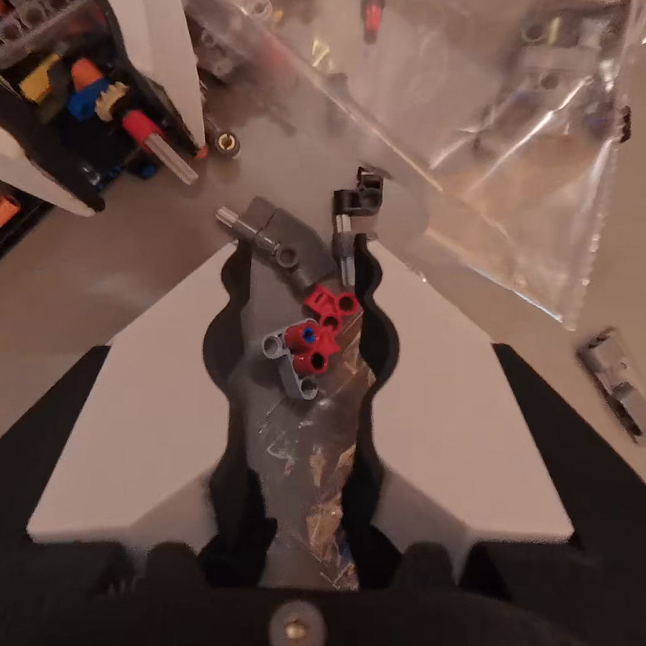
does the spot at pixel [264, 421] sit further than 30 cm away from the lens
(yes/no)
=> No.
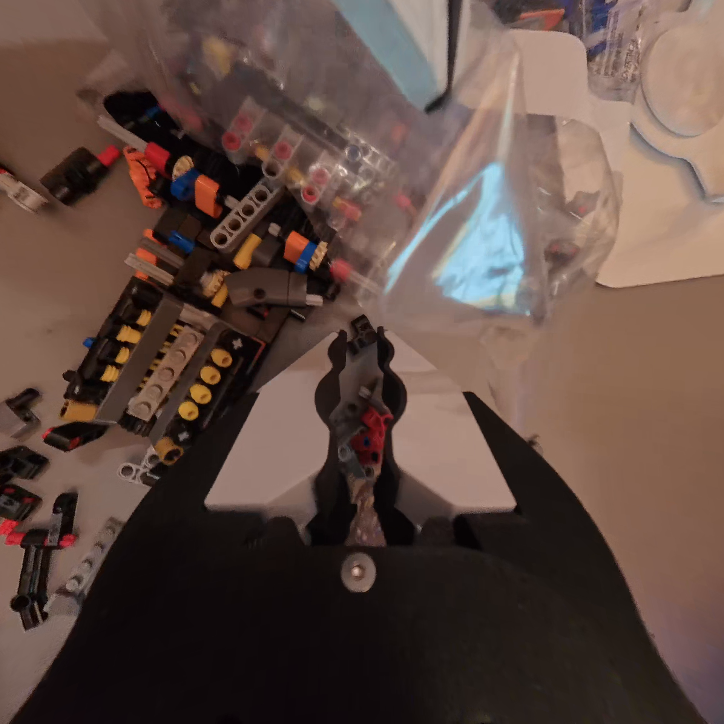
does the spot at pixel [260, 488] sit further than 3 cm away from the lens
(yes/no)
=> Yes.
